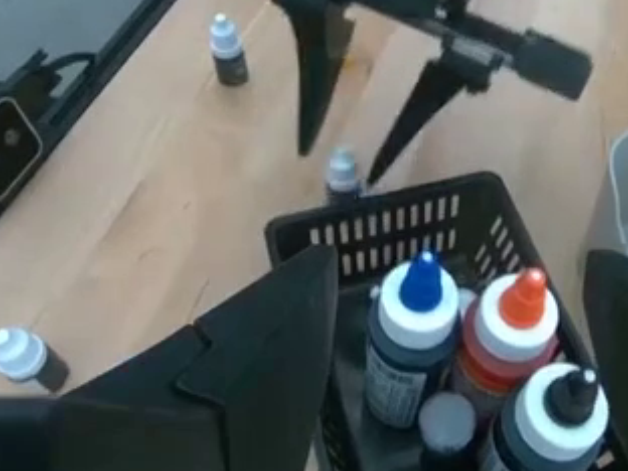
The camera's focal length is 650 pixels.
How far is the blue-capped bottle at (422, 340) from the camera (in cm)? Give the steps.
Real size ≈ 3.3 cm
Edge pixels: (366, 338), (455, 342)
Apparent size = √((455 - 366)² + (342 - 338)²) = 89 px
Depth = focal length × real size / apparent size = 650 × 3.3 / 89 = 24.1 cm
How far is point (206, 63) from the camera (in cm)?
41.8
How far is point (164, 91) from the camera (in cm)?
40.1
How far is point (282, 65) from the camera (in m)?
0.42
